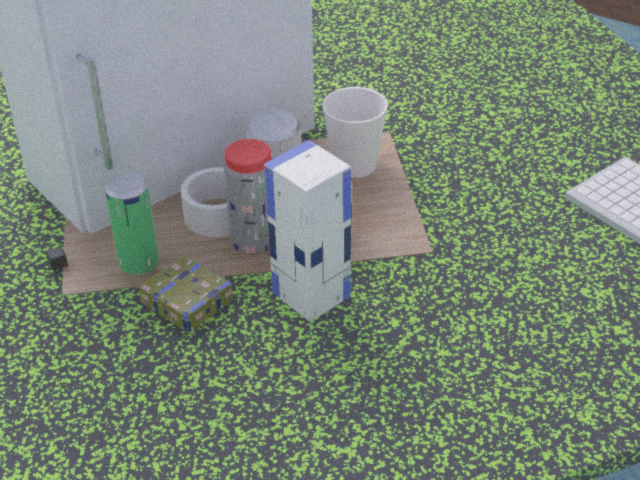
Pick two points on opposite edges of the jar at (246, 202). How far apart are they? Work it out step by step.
True size ≈ 15.5 cm
Edge pixels: (245, 253), (248, 139)
Size in the image = sqrt((248 - 245)^2 + (253 - 139)^2) = 114 px
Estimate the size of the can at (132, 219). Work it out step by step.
True size ≈ 13.8 cm
Edge pixels: (124, 173), (142, 274)
Size in the image = sqrt((142 - 124)^2 + (274 - 173)^2) = 103 px
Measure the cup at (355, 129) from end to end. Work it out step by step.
True size ≈ 12.9 cm
Edge pixels: (355, 87), (355, 177)
Size in the image = 177 - 87 = 90 px
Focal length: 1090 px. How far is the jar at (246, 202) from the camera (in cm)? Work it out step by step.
Distance from the camera = focal length * true size / size in the image = 1090 * 15.5 / 114 = 148.2 cm
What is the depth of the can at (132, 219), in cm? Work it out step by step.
Distance from the camera = focal length * true size / size in the image = 1090 * 13.8 / 103 = 146.0 cm
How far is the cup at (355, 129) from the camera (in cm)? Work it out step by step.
Distance from the camera = focal length * true size / size in the image = 1090 * 12.9 / 90 = 156.2 cm
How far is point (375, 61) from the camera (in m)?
1.818
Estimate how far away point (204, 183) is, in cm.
151.4
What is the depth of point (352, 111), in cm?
157.8
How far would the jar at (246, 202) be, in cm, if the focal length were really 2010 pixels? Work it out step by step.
Distance from the camera = focal length * true size / size in the image = 2010 * 15.5 / 114 = 273.3 cm
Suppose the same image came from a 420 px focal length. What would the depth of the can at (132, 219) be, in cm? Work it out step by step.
Distance from the camera = focal length * true size / size in the image = 420 * 13.8 / 103 = 56.3 cm
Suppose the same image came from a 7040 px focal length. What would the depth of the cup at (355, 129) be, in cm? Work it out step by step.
Distance from the camera = focal length * true size / size in the image = 7040 * 12.9 / 90 = 1009.1 cm
